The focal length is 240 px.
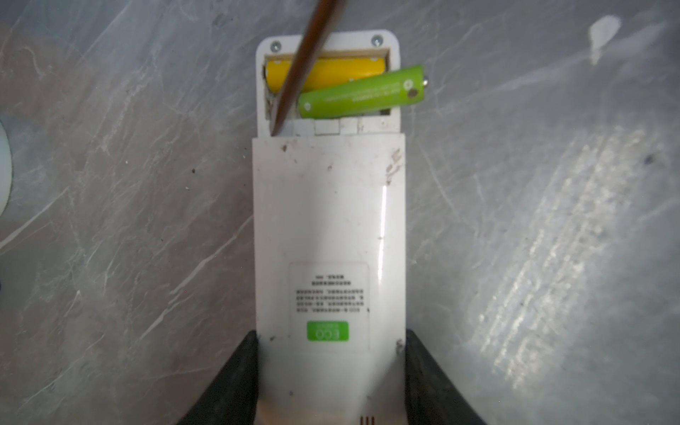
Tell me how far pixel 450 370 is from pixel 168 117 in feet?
0.59

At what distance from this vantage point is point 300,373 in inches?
3.40

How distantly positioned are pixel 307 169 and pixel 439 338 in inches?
3.14

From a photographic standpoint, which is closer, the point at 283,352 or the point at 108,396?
the point at 283,352

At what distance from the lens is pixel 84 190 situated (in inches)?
6.46

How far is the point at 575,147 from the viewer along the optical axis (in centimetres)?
7.8

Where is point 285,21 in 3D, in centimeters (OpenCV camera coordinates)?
(-2.1, -8.1, 11.0)

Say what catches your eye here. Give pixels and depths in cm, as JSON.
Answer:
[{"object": "white remote", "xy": [327, 220], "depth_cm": 8.3}, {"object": "green battery", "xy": [362, 92], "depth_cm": 7.9}, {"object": "yellow battery", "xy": [331, 71], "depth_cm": 8.4}]

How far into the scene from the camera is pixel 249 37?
0.12 metres

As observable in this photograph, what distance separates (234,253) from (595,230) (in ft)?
0.47

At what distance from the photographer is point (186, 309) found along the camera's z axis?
0.448 feet

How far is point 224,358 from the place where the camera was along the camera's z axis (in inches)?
5.06

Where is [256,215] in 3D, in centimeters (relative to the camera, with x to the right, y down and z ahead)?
(-2.7, 0.2, 8.6)

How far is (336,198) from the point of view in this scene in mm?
83

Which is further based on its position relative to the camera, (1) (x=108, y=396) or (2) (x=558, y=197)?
(1) (x=108, y=396)

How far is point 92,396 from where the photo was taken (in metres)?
0.17

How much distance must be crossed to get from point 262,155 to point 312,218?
0.090 ft
